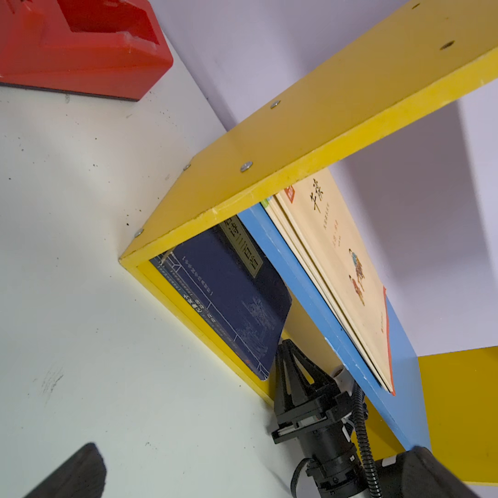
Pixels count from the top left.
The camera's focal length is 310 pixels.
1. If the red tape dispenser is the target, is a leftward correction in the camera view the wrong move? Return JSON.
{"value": "no"}
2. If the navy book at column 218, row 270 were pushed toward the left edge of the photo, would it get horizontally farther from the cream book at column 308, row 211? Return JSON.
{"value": "yes"}
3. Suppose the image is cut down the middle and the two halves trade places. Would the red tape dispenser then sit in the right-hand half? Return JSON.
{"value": "yes"}
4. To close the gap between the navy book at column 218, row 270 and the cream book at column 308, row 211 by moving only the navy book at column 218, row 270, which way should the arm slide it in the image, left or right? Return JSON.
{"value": "right"}
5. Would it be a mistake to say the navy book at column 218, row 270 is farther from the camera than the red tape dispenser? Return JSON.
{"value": "no"}
